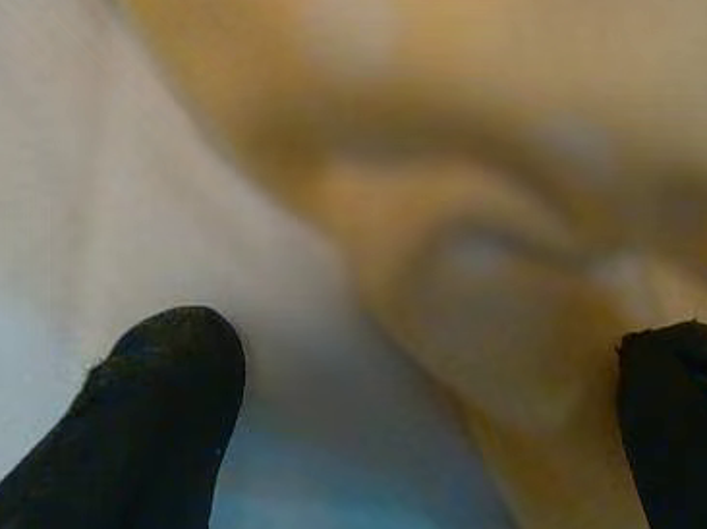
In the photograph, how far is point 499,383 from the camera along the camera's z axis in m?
0.100

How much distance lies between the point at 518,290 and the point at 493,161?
2.0cm

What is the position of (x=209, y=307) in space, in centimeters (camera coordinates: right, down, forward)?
(-1.9, 0.6, 10.2)

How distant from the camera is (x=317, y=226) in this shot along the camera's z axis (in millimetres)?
100

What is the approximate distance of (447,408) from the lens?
0.358 ft

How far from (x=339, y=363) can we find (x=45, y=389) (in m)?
0.038

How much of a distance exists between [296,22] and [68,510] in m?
0.047

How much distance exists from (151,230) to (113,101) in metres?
0.017

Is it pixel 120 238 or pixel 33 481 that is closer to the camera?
pixel 33 481

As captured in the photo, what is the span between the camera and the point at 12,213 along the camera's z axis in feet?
0.338

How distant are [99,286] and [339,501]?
0.142 feet

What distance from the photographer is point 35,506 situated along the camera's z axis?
64mm

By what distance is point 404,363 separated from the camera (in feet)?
0.348

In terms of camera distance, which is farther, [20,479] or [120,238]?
[120,238]

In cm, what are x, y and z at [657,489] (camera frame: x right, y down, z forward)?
(3.3, 2.4, 8.4)

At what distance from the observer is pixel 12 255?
10.3 centimetres

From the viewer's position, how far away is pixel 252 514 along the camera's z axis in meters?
0.106

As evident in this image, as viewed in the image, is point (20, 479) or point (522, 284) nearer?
point (20, 479)

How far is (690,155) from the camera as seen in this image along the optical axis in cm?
7.7

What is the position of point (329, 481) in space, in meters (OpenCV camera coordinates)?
(-0.003, 0.030, 0.107)

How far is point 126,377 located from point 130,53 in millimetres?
42
